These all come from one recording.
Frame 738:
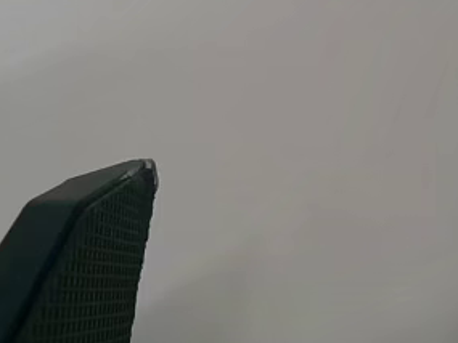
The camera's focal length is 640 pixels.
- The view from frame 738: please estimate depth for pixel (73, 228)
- 7.6 cm.
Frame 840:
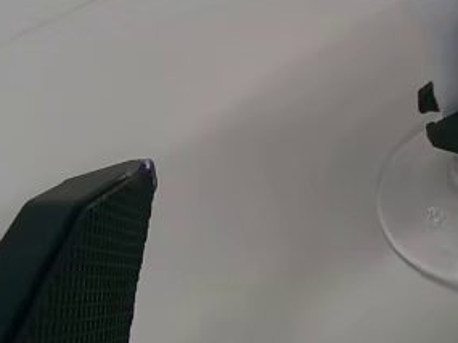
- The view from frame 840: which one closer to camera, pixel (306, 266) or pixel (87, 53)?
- Pixel (306, 266).
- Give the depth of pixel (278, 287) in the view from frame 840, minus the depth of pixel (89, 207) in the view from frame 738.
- 10.7 cm.
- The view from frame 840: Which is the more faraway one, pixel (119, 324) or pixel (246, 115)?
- Pixel (246, 115).
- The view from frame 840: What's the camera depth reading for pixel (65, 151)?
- 24.3 cm.
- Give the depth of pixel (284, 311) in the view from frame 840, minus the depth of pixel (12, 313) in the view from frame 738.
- 11.7 cm.
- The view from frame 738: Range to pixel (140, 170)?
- 10.0 cm.
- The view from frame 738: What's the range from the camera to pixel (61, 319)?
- 7.0 cm.
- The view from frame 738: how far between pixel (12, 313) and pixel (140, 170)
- 3.9 cm.
